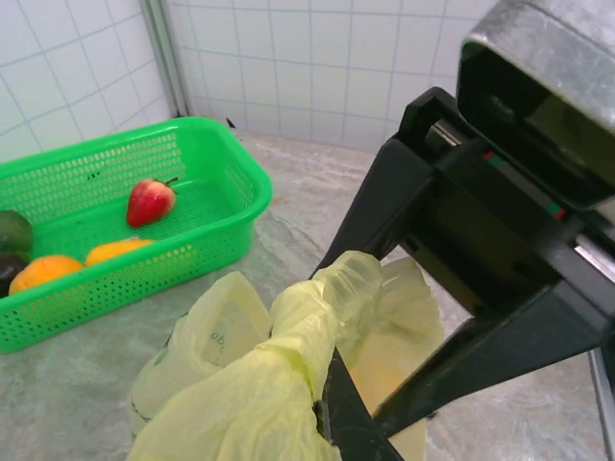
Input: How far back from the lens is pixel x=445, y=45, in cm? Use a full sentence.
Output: The range from the camera to pixel x=445, y=45 is 58.6 centimetres.
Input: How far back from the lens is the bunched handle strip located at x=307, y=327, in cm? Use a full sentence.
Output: From where the picture was taken, the bunched handle strip located at x=307, y=327 is about 9.5 centimetres away.
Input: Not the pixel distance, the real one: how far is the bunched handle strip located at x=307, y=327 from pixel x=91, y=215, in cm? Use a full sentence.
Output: Taking depth into account, the bunched handle strip located at x=307, y=327 and pixel x=91, y=215 are 55.0 centimetres apart.
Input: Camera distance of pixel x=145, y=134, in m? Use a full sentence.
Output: Along the camera's viewing axis, pixel x=145, y=134 is 0.538 metres out.
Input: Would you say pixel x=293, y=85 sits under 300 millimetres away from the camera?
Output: no
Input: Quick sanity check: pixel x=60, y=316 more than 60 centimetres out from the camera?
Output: no
